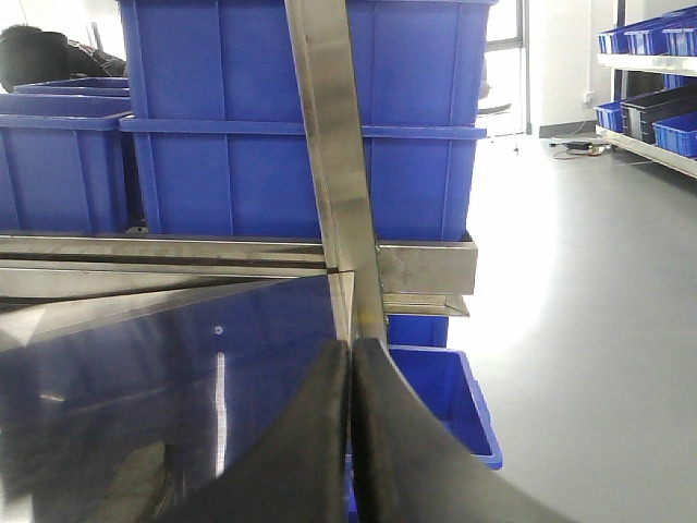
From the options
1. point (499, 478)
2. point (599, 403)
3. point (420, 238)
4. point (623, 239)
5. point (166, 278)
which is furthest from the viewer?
point (623, 239)

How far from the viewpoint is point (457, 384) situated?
4.165 ft

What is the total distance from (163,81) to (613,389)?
155.2 cm

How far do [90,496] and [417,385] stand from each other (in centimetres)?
103.3

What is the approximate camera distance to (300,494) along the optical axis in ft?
0.213

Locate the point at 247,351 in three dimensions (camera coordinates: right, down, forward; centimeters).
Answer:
(-9.7, 10.1, 51.7)

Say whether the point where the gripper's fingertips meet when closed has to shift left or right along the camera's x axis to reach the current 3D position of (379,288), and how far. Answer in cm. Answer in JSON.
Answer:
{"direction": "right", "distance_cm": 3.7}

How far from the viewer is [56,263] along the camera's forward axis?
0.703 m

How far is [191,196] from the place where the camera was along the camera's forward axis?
0.752m

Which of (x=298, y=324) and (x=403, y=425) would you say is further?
(x=298, y=324)

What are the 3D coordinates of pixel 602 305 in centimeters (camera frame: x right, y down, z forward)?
(97.4, 23.5, 213.3)

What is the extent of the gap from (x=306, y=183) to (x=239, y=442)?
0.413 m

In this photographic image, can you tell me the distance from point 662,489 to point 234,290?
121.2cm

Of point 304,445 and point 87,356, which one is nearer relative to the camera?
point 304,445

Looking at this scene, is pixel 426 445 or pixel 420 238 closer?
pixel 426 445

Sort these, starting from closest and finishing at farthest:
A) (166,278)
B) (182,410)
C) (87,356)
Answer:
1. (182,410)
2. (87,356)
3. (166,278)

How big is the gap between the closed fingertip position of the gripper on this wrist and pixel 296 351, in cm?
39.6

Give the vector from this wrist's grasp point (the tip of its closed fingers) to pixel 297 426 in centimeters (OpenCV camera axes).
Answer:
(-0.8, -0.3, -3.8)

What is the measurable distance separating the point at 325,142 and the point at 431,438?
0.569 meters

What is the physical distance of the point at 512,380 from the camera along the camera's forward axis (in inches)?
69.34

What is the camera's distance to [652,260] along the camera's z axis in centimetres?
244.4

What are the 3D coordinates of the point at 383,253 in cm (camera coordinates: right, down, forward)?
(4.6, 1.2, 73.7)

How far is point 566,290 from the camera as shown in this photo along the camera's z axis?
2.283 metres

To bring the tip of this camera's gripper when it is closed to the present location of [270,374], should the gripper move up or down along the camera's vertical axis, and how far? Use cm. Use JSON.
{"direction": "down", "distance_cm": 8.2}

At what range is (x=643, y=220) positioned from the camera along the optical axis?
2909 mm

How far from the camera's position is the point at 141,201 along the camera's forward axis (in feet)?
2.658

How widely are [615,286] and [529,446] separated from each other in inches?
41.81
